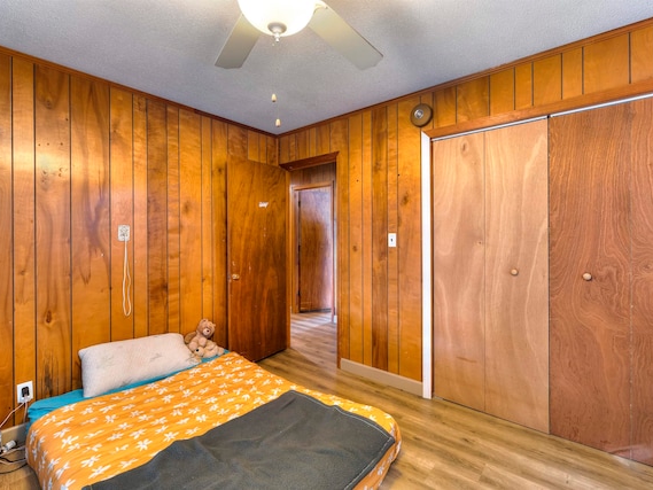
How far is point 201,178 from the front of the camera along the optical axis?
2.97m

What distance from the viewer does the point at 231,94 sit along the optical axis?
2.58 m

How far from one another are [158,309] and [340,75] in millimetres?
2342

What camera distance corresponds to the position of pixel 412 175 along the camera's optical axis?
8.39ft

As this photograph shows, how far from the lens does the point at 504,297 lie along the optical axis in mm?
2118

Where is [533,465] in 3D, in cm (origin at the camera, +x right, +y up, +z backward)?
(116, -124, -170)

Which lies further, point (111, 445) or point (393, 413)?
point (393, 413)

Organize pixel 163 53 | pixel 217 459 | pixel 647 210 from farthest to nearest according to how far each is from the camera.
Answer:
1. pixel 163 53
2. pixel 647 210
3. pixel 217 459

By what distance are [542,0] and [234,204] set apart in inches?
104

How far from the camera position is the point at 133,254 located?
2555 millimetres

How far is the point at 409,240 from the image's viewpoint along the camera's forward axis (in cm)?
258

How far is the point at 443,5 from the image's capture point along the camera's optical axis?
154 centimetres

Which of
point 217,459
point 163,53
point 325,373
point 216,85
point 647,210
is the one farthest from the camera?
point 325,373

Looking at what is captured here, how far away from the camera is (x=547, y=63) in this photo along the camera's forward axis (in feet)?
6.38

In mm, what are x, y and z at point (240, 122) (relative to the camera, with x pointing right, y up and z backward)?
(-861, 1239, -3217)

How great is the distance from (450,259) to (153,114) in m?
2.67

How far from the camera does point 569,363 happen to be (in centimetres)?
188

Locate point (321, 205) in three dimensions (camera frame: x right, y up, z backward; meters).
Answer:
(-0.07, 0.70, -5.65)

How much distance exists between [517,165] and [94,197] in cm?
300

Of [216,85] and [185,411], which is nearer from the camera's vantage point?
[185,411]

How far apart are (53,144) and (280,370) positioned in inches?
98.7

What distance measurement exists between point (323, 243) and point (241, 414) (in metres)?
4.06
